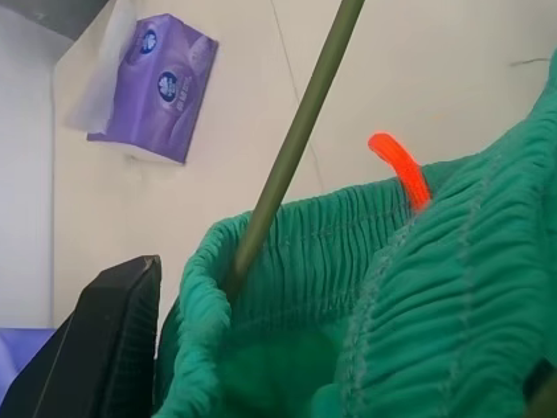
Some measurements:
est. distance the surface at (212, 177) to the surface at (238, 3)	16 centimetres
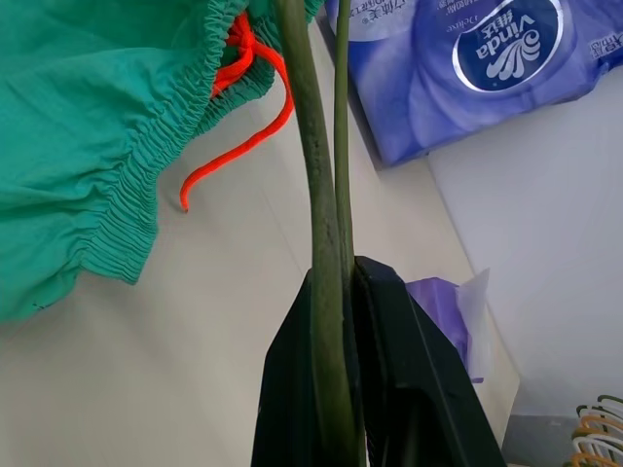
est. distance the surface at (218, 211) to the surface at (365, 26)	33 centimetres
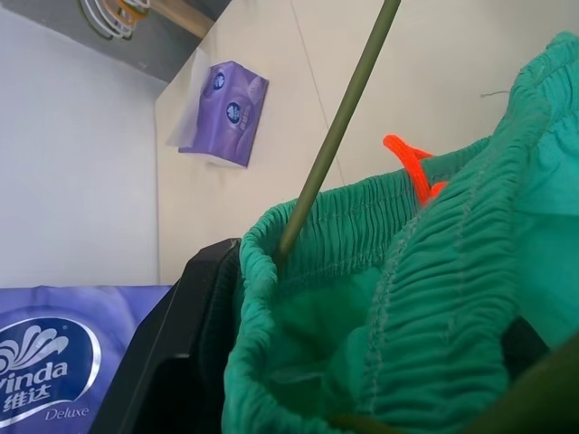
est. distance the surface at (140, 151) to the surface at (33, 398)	45 centimetres
